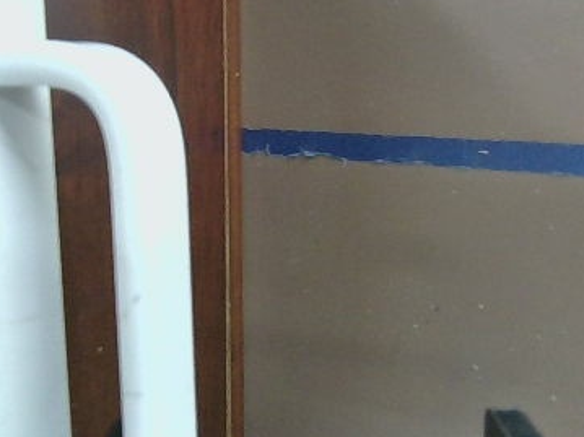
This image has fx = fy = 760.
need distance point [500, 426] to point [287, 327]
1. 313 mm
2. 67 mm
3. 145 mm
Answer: 3
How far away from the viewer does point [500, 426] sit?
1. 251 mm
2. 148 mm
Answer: 2
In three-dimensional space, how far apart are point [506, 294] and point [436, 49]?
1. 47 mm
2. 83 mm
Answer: 2
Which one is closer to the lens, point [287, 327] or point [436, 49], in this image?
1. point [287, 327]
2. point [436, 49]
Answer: 2
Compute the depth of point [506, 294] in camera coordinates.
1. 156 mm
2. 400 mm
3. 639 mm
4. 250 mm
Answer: 4
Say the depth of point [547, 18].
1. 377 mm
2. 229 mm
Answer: 2
